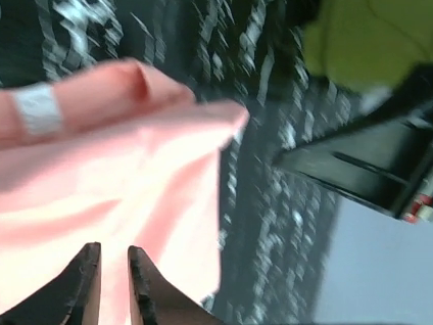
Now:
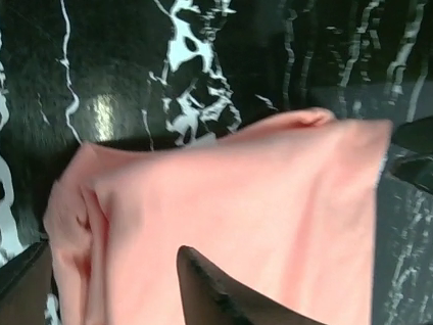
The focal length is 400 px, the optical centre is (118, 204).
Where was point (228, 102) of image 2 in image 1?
[108, 9]
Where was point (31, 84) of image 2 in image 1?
out of view
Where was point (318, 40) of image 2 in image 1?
out of view
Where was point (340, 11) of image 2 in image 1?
out of view
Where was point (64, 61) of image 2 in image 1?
out of view
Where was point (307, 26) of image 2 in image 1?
out of view
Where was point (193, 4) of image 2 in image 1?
out of view
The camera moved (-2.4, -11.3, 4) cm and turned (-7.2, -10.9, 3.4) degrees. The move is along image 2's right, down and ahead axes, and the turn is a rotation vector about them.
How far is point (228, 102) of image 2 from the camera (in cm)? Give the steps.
In image 1: (108, 9)
Lens distortion: small
With the camera's turn undone = (108, 9) rotated by (7.2, 10.9, -3.4) degrees = (173, -62)
Parallax in y = -62 − 102 = -164 px
Pixels from centre = -62 − 204 = -266 px
Depth = (focal length × move down − pixels from centre × move ahead) ÷ parallax = (400 × (-11.3) − (-266) × 4) ÷ (-164) = (-4520 − (-1064)) ÷ (-164) = -3456 ÷ (-164) = 21.1 cm
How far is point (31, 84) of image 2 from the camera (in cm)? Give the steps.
In image 1: out of view, so can't triangulate
Depth ≈ 14.8 cm
